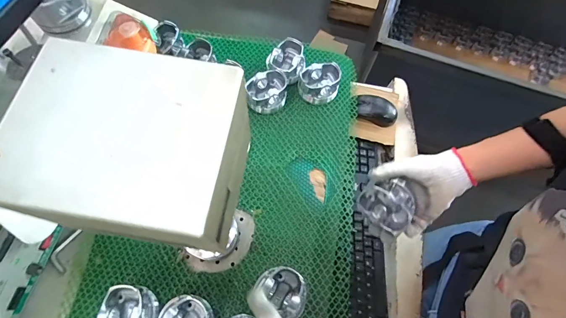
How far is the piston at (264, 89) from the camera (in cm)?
62.7
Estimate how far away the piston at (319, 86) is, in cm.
63.9
